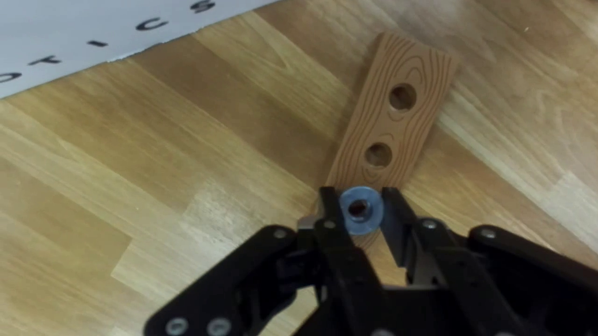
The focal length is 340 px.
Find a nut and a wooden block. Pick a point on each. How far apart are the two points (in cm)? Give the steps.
Nut: pixel (374, 210), depth ≈ 17.1 cm
Wooden block: pixel (391, 125), depth ≈ 17.3 cm
Difference in the image plane ≈ 4.3 cm
Depth difference = 17.3 − 17.1 = 0.2 cm
Straight-line distance = √(difference in the image plane² + depth difference²) = √(4.3² + 0.2²) = 4.3 cm
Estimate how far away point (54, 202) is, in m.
0.180
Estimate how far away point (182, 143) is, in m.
0.176
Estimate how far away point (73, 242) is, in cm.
18.5
